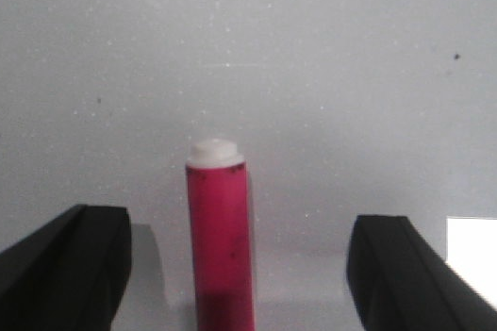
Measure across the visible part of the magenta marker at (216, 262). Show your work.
True span ≈ 1.5 cm
Edge pixels: (193, 264), (250, 261)
Span in the image = √((250 - 193)² + (264 - 261)²) = 57 px
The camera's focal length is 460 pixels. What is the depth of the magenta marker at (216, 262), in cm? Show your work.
Depth = focal length · true span / span in the image = 460 · 1.5 / 57 = 12.1 cm
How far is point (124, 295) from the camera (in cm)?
13.5
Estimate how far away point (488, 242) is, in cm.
12.8
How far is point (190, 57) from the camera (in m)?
0.127
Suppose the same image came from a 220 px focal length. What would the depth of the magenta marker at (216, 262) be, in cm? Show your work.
Depth = focal length · true span / span in the image = 220 · 1.5 / 57 = 5.8 cm
